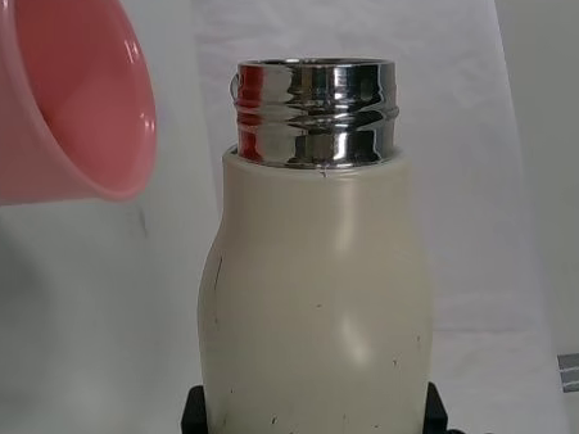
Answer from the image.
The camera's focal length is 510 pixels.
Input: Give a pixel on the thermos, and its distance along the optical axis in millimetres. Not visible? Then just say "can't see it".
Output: (315, 331), 124 mm
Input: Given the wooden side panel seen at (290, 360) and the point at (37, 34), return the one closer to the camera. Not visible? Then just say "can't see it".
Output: can't see it
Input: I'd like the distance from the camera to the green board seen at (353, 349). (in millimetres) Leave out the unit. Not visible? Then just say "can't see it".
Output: can't see it
